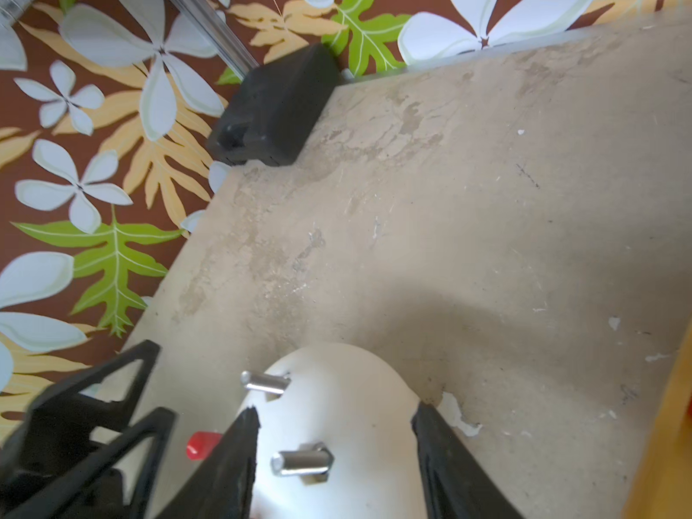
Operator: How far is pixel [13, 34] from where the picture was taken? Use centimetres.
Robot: ~39.5 centimetres
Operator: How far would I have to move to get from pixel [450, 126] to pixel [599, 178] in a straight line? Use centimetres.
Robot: ~14.4 centimetres
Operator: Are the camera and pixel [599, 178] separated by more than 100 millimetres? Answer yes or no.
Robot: yes
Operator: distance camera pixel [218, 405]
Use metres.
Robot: ~0.334 metres
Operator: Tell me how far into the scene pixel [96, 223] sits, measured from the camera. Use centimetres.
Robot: ~51.2 centimetres
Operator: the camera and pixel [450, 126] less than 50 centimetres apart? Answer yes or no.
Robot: yes
